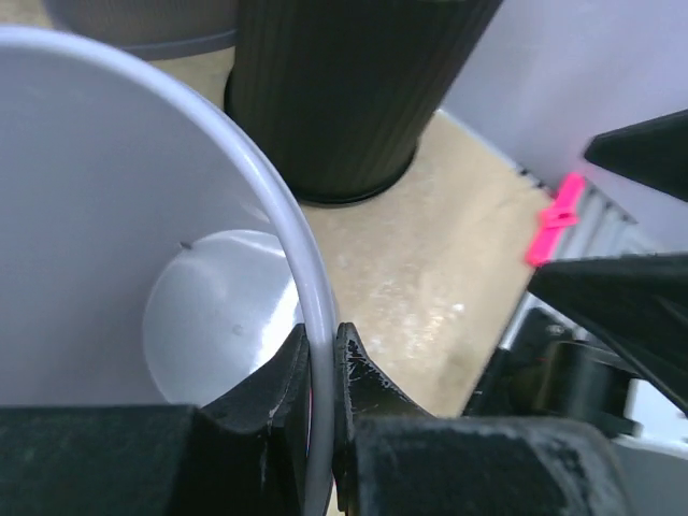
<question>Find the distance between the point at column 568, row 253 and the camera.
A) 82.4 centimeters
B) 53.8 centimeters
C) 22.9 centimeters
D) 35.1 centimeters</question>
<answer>B</answer>
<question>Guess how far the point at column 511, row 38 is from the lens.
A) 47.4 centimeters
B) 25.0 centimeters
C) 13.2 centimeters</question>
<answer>A</answer>
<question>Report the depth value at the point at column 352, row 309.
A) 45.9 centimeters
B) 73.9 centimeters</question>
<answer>A</answer>
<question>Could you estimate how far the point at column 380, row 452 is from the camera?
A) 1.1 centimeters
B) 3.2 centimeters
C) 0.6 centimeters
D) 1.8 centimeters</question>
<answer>B</answer>
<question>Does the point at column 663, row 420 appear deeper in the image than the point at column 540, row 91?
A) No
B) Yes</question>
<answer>A</answer>
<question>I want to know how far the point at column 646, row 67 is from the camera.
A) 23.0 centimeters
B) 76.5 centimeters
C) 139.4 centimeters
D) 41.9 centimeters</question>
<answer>D</answer>
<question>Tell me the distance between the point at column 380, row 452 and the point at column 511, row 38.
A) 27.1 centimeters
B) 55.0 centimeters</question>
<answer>B</answer>
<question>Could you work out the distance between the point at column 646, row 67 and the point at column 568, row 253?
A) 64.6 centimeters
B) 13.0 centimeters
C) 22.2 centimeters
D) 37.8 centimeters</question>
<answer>C</answer>
